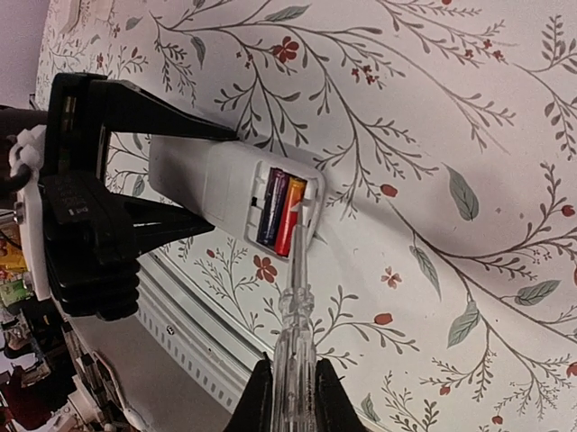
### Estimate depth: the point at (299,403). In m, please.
0.068 m

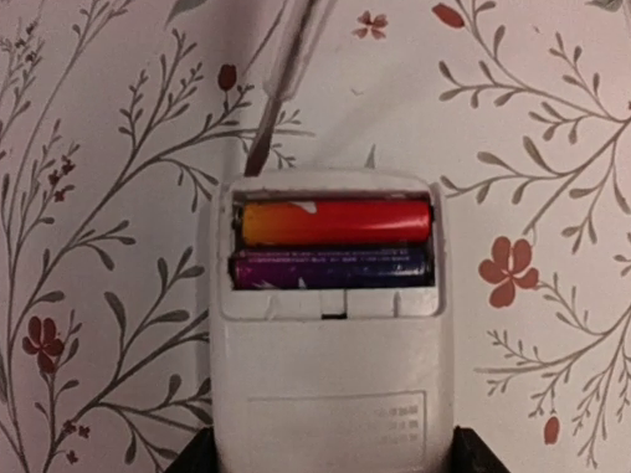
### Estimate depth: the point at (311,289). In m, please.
0.089 m

